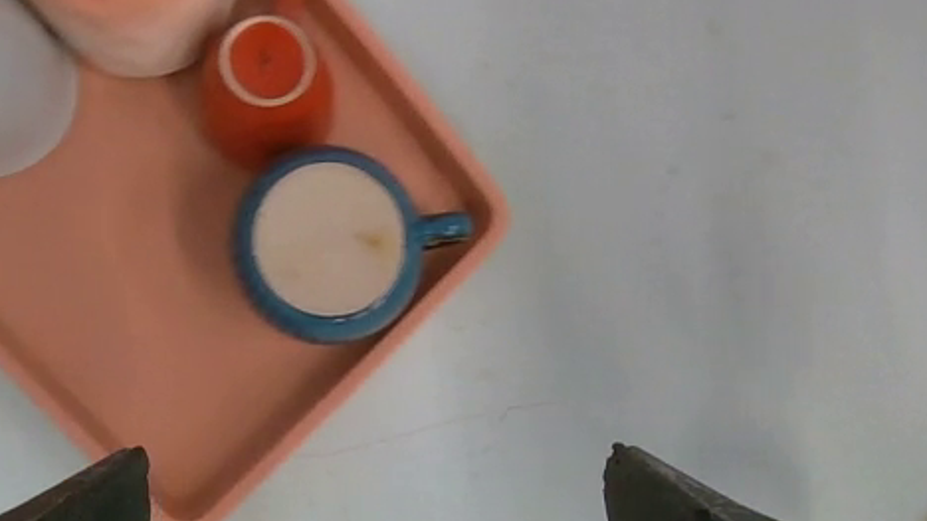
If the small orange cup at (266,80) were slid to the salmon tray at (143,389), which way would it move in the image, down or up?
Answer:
down
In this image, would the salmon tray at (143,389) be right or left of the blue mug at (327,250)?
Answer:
left
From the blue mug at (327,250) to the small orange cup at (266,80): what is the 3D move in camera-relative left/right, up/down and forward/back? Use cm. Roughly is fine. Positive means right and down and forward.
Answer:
-3, -7, 0
